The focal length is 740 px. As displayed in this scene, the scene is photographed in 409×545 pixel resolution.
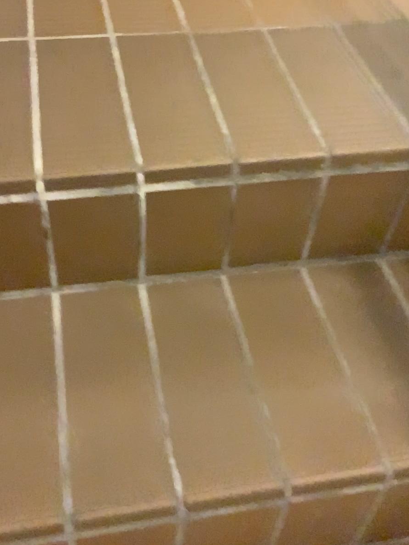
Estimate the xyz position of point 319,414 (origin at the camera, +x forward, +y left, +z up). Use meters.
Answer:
(0.78, -0.12, -0.15)

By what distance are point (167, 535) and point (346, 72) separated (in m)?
0.58

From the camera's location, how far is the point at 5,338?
0.84 meters

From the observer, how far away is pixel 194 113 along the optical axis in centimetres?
84

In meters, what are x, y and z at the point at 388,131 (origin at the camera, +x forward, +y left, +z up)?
(0.83, -0.21, 0.16)

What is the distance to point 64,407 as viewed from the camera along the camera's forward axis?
0.78 meters

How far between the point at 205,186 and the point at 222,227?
8cm

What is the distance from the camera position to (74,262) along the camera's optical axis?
862mm

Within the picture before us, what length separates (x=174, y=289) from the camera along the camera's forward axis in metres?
0.90

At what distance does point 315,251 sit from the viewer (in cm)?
94

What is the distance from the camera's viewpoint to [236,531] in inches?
31.0

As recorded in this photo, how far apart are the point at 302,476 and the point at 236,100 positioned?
16.8 inches

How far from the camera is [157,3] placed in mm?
1058

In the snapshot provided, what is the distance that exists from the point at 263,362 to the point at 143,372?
13cm

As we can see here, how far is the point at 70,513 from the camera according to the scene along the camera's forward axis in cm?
70

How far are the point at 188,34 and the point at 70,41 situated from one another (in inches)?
6.2

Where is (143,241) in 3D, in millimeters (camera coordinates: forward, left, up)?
(855, 71, 36)
